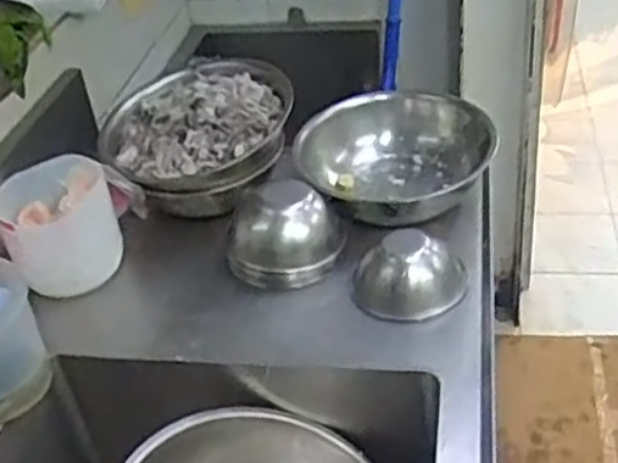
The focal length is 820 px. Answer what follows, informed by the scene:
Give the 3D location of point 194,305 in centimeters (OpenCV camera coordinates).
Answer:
(-15.7, 10.1, 112.2)

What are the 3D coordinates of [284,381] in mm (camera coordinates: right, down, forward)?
(-30, 189, 1024)

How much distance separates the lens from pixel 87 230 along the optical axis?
1.14 meters

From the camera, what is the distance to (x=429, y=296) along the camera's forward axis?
3.412 ft

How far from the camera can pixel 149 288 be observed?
1142mm

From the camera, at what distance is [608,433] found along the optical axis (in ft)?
6.13

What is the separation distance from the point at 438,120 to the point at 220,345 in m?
0.52

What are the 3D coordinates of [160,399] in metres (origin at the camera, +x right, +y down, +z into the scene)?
(-0.193, 0.218, 1.065)

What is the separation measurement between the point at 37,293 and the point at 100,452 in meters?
0.23

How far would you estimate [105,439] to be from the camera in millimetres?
1107

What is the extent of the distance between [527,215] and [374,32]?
1.987 feet

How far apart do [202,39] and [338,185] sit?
78.5 centimetres

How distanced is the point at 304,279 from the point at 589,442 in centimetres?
104.0

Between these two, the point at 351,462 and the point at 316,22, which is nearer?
the point at 351,462

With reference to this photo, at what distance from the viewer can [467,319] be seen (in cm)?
102.9

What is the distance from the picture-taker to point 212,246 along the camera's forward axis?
1213 mm

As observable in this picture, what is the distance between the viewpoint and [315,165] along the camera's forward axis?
1.24 metres

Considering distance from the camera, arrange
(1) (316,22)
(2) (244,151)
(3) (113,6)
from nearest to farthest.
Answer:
1. (2) (244,151)
2. (3) (113,6)
3. (1) (316,22)

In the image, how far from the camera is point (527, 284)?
223.3 centimetres

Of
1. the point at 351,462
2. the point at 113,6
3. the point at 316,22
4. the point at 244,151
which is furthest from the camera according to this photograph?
the point at 316,22

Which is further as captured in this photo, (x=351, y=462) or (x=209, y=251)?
(x=209, y=251)

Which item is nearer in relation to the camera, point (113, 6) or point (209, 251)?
point (209, 251)

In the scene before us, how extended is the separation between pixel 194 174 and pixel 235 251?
0.443ft
